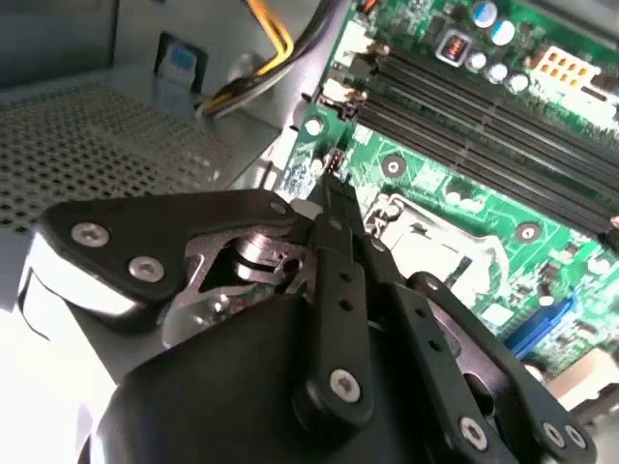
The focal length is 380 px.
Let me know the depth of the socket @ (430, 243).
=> 0.197 meters
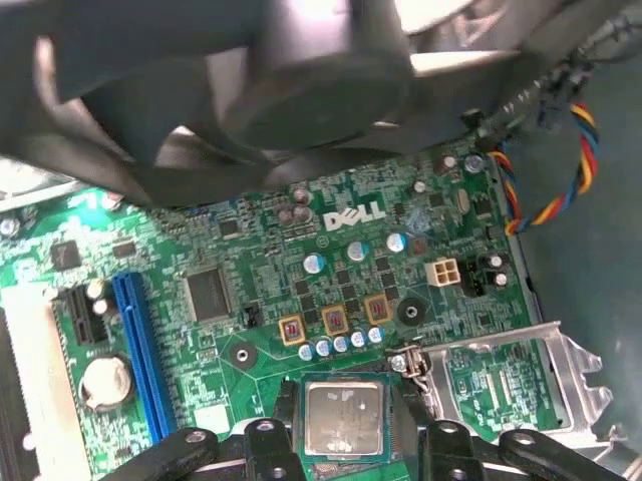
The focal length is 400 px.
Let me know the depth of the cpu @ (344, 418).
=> 0.161 meters
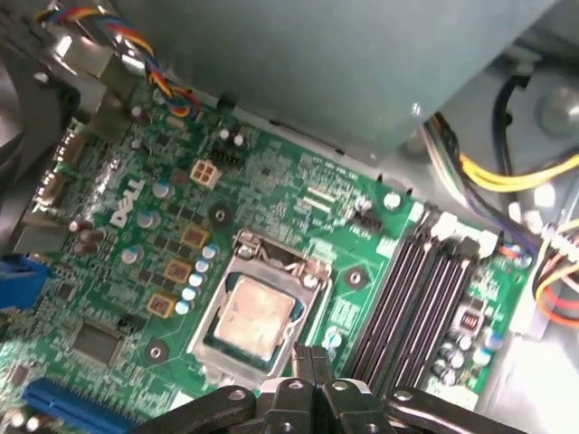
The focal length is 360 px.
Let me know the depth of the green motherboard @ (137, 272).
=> 0.180 meters
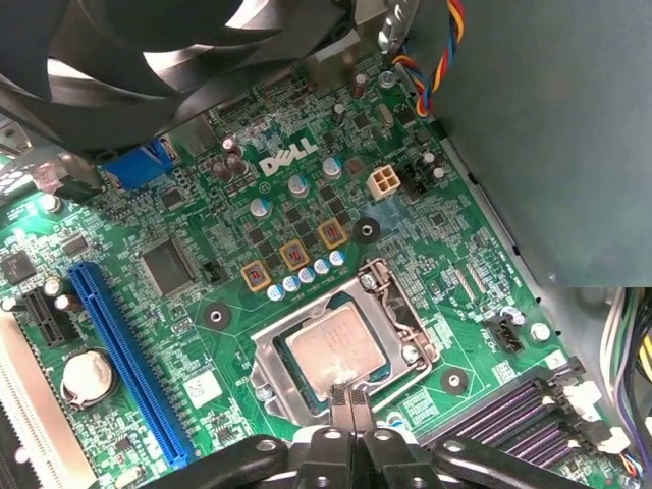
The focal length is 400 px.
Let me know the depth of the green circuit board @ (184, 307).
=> 0.173 meters
